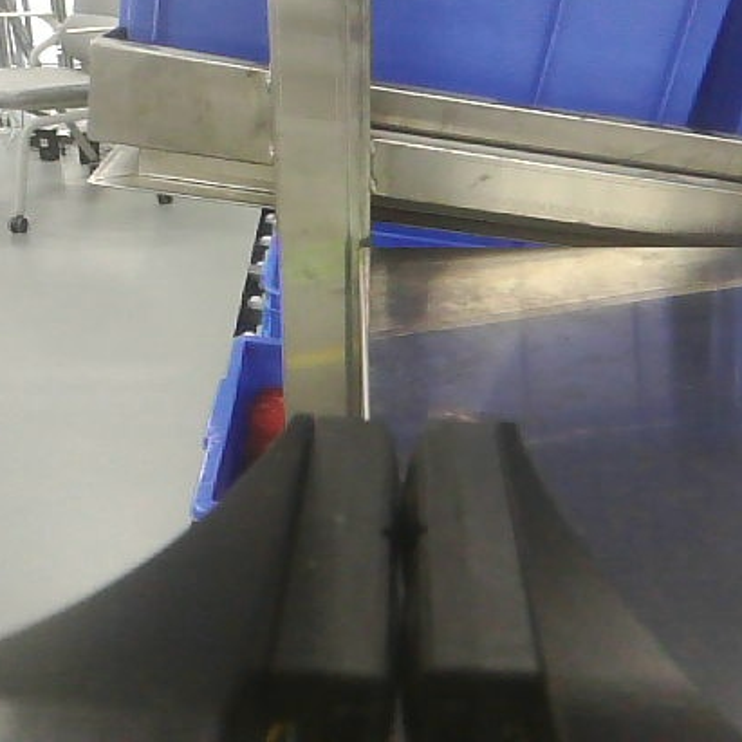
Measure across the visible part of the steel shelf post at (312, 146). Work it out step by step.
Actual size: about 6.4 cm
Endpoints: (275, 146), (371, 146)
Apparent size = 371 - 275 = 96 px
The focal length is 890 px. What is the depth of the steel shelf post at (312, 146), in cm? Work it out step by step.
Distance = focal length * actual size / apparent size = 890 * 6.4 / 96 = 59.3 cm
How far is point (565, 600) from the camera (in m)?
0.079
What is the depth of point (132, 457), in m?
1.730
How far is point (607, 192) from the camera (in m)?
0.633
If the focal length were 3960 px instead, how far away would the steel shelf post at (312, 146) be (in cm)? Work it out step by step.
Distance = focal length * actual size / apparent size = 3960 * 6.4 / 96 = 264.0 cm
